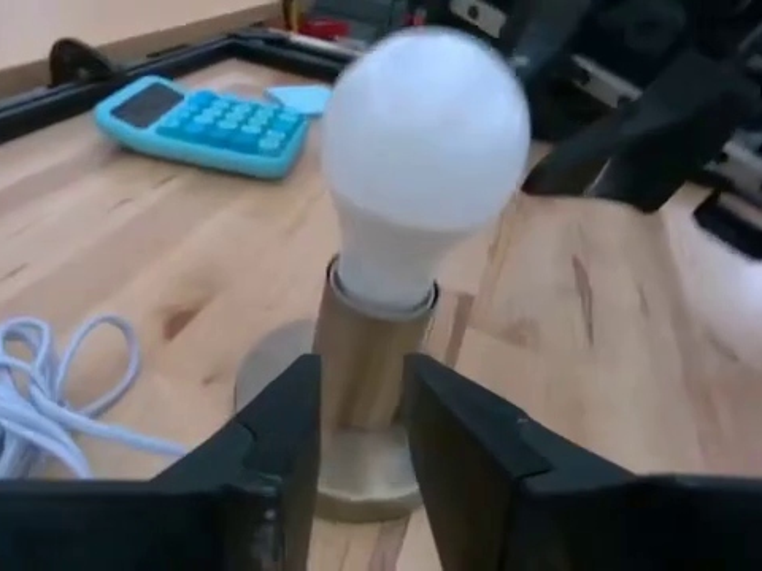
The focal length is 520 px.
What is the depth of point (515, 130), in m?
0.128
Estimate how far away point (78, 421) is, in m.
0.169
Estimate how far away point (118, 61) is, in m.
0.580
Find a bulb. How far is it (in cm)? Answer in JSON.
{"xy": [427, 126], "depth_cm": 12.2}
